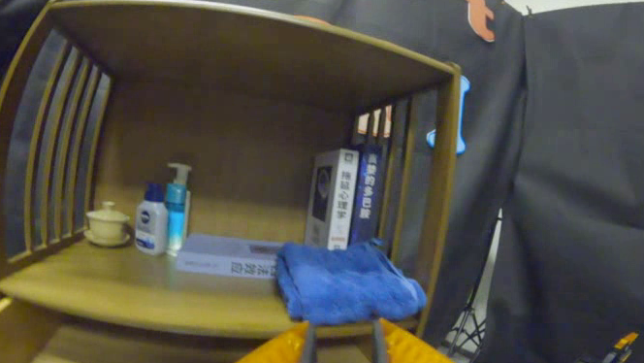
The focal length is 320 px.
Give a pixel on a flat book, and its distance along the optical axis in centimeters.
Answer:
(229, 254), 48.5 centimeters

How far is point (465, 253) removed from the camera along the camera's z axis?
101.7cm

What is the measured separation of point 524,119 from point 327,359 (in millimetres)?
1183

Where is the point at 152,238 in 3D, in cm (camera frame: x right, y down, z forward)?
(-29.2, 10.5, 48.2)

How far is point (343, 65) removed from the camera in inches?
17.09

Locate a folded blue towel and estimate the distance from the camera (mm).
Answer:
[348,283], 347 mm

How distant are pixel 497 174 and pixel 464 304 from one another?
0.618m

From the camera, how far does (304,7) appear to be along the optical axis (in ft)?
2.258

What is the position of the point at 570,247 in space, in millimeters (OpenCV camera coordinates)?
(826, 235, 800)

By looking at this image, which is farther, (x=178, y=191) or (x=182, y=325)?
(x=178, y=191)

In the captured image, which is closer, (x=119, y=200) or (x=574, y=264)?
(x=119, y=200)

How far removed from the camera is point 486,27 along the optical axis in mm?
974

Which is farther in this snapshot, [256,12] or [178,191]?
[178,191]

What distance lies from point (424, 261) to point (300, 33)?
36.2 cm

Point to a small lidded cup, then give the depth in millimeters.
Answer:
[108, 223], 458 millimeters

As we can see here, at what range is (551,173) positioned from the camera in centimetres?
91.3

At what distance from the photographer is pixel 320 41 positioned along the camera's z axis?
365mm

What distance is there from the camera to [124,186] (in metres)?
0.558

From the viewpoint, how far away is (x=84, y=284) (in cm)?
30.1

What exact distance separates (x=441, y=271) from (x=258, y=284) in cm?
77.9
